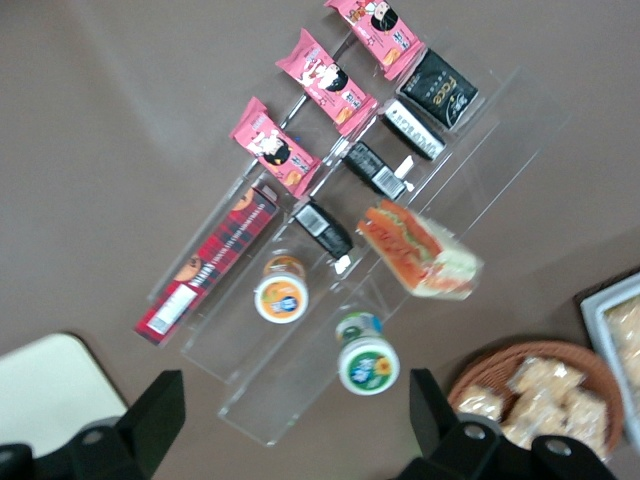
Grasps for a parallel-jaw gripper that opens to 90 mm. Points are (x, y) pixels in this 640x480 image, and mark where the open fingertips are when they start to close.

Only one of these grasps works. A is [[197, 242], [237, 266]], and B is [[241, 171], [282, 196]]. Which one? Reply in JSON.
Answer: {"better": "A", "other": "slips"}

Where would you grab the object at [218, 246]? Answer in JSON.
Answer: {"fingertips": [[189, 247], [229, 279]]}

